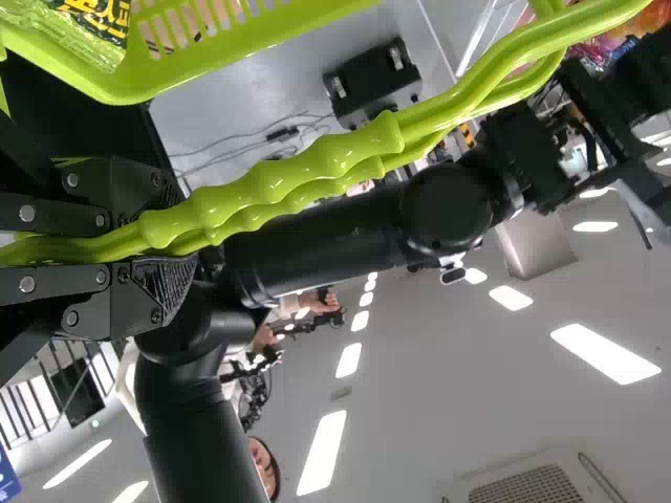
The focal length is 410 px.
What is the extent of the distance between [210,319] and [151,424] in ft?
0.37

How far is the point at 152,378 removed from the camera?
0.36m

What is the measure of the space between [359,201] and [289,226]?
0.06 meters

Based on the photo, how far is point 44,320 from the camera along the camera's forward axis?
13.2 cm

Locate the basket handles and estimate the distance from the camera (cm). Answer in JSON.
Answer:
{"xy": [316, 174], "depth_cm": 14.5}

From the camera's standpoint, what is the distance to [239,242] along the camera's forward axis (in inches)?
14.11

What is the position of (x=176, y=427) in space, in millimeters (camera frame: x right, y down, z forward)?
(-137, 156, 354)

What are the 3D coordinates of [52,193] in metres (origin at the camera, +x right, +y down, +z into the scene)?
(-0.097, -0.019, 0.141)

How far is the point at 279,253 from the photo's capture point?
35.0 centimetres

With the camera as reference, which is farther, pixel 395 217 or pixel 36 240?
pixel 395 217

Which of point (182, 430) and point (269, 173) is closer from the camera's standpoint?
point (269, 173)

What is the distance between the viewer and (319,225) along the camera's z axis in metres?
0.35

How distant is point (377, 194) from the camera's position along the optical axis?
35.1cm

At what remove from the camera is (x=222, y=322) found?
0.36m

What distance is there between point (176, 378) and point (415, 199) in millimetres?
254

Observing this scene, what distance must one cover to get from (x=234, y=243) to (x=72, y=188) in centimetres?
21.8

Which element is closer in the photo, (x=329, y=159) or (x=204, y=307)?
(x=329, y=159)

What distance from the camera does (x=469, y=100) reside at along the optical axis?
0.490 feet

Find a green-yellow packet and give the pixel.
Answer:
(79, 33)
